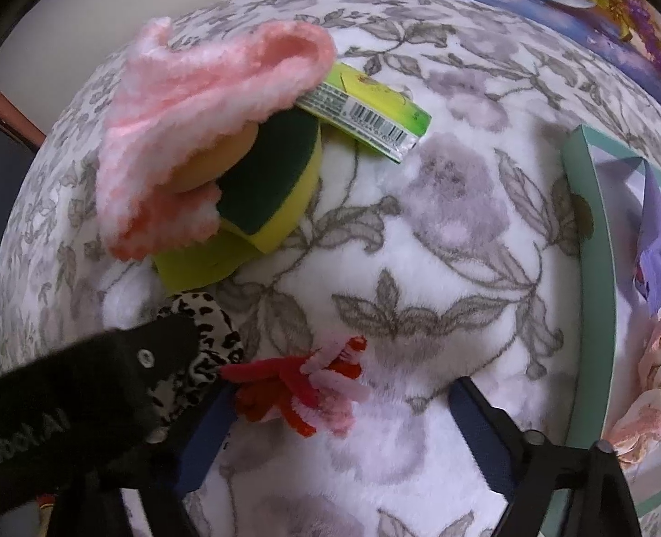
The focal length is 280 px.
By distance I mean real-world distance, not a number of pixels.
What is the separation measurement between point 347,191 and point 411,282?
5.5cm

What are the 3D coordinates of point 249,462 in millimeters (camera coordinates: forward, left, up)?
(108, 40, -91)

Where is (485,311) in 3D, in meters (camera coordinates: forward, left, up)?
(0.112, -0.070, -0.018)

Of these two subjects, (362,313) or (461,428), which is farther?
(362,313)

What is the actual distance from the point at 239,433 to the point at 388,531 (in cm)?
8.8

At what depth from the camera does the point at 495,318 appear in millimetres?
111

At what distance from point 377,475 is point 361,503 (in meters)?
0.02

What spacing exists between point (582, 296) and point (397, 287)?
10.4 centimetres

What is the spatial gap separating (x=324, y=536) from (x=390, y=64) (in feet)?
0.95

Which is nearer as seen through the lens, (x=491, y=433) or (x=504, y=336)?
(x=491, y=433)

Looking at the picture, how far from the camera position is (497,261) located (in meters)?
0.12

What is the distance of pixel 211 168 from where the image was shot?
9.1cm

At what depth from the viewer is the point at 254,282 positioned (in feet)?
0.43

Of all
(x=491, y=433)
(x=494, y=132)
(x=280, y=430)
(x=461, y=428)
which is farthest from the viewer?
(x=494, y=132)

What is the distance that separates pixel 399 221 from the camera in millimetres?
130

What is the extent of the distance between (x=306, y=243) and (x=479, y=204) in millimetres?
88

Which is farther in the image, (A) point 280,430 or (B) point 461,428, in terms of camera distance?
(A) point 280,430

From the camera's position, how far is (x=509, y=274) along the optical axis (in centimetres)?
11.5

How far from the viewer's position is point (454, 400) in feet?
0.33

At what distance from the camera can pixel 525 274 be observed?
0.372 feet

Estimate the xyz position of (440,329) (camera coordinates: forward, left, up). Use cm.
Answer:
(11.4, -4.7, -2.6)

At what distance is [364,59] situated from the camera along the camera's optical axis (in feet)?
0.55

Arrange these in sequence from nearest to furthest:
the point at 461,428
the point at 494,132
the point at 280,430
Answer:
the point at 461,428
the point at 280,430
the point at 494,132
